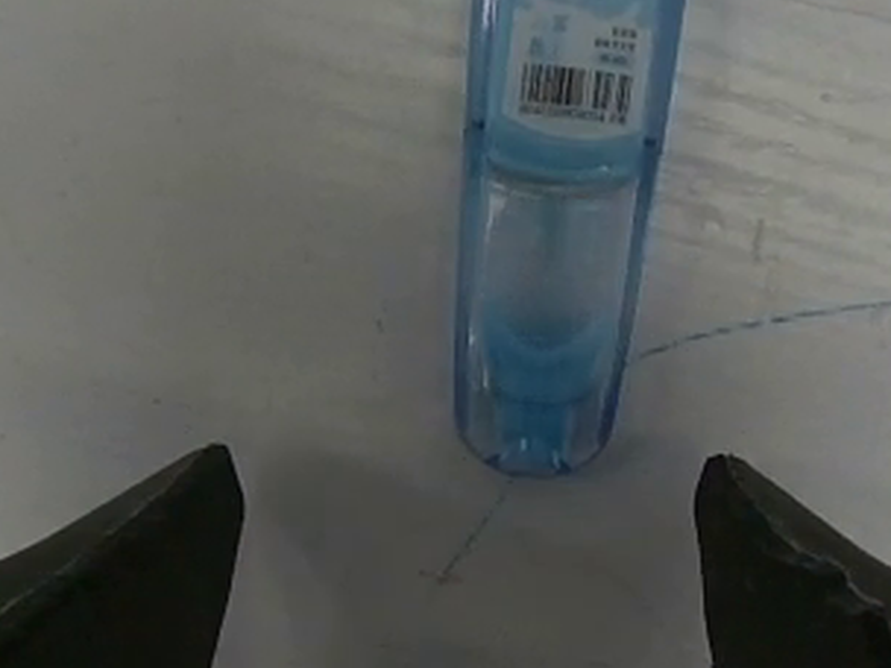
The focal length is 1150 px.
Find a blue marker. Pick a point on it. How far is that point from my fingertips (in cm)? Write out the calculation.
Where the fingertips would meet: pixel (465, 484), depth ≈ 14.9 cm
Blue marker: pixel (572, 136), depth ≈ 13.7 cm
Ahead = object depth − fingertip depth = 13.7 − 14.9 = -1.2 cm
Right of the fingertips ≈ 1.3 cm
Down from the fingertips ≈ -4.3 cm
Total distance = √(ahead² + right² + down²) = √((-1.2)² + 1.3² + (-4.3)²) = 4.6 cm
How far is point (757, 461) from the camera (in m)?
0.16
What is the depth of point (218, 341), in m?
0.15
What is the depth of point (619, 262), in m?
0.14
